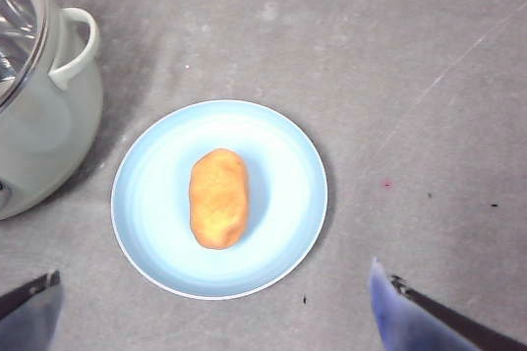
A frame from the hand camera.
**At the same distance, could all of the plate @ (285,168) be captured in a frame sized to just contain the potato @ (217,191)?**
no

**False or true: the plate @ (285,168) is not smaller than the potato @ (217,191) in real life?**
true

